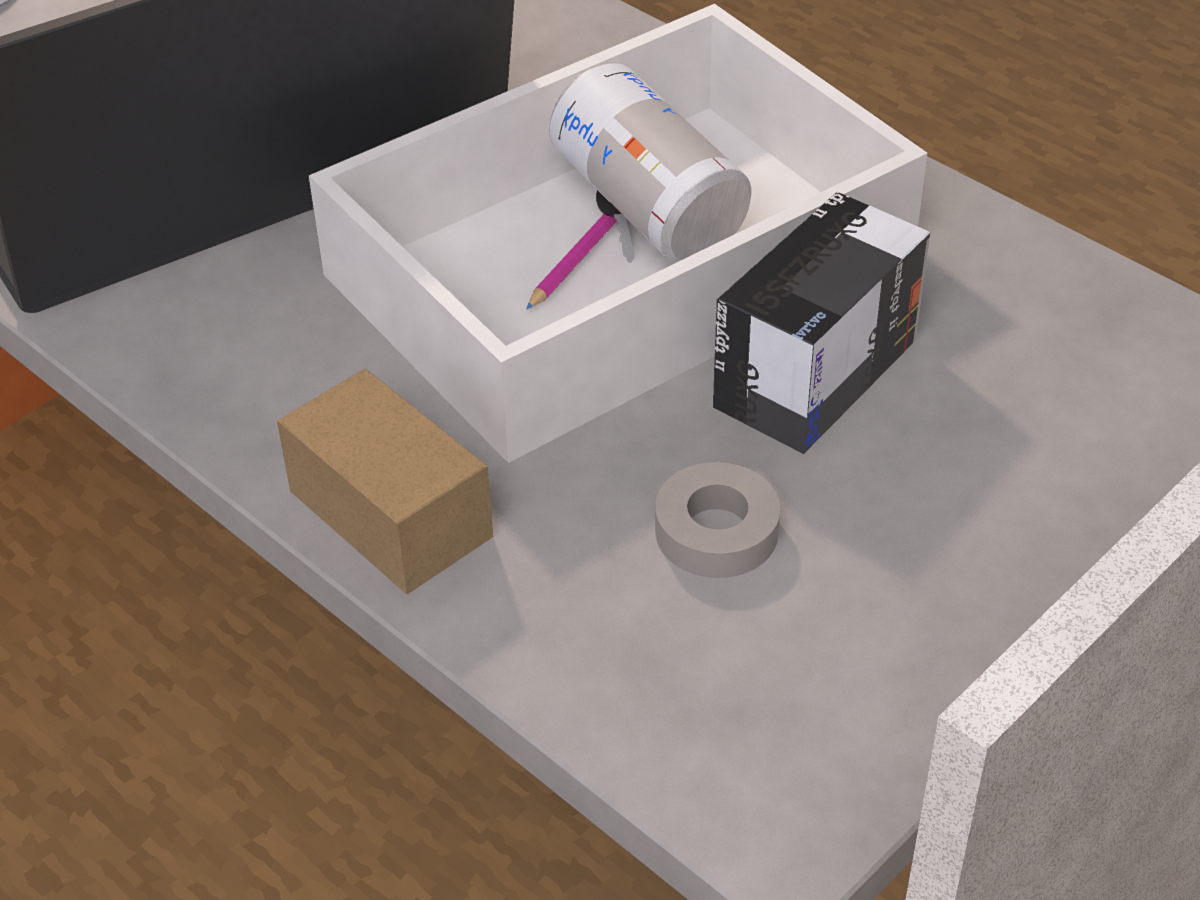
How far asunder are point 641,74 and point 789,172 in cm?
11.3

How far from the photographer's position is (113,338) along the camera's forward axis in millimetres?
1141

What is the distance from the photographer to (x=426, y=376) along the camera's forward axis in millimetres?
1110

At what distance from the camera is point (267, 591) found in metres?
2.237

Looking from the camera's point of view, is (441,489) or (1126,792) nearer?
(1126,792)

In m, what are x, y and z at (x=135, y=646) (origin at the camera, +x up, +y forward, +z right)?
(-0.221, 2.183, -0.523)

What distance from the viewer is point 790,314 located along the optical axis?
40.30 inches

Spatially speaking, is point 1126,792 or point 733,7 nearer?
point 1126,792

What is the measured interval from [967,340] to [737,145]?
0.225 metres

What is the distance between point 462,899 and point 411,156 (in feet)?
3.315

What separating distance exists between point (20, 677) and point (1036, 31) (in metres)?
1.825

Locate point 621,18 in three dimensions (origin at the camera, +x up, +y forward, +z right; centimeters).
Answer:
(30.5, 137.3, 1.5)

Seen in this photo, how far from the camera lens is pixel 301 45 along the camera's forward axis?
1.106 meters

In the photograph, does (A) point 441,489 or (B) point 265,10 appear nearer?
(A) point 441,489

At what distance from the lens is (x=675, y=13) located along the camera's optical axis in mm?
3075

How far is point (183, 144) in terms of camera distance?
1.116m

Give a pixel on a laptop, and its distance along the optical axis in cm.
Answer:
[210, 120], 111.3 cm

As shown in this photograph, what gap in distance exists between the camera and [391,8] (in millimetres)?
1123
